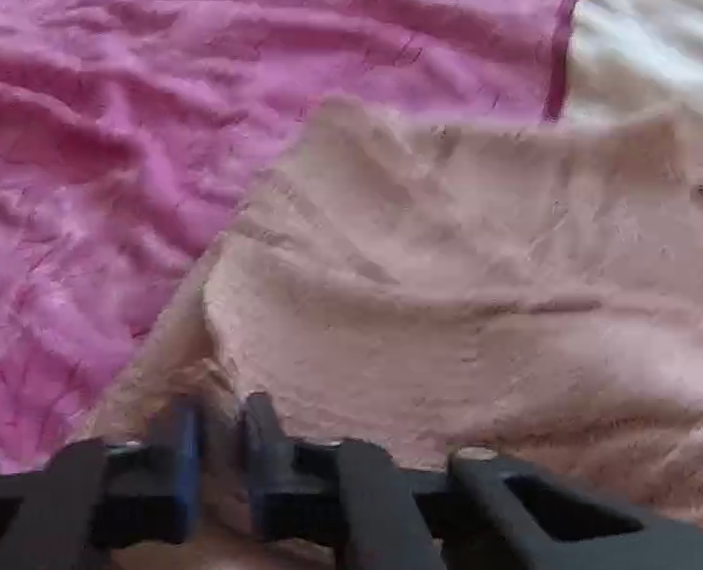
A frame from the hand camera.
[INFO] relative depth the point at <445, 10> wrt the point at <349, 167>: 10.2 centimeters
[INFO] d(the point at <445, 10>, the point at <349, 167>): 15.3 centimeters
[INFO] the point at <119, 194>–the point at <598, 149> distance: 19.1 centimeters
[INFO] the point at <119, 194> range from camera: 26.8 centimeters
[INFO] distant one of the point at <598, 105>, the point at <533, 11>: The point at <533, 11>
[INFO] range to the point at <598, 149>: 26.4 centimeters
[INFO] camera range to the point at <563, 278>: 22.3 centimeters
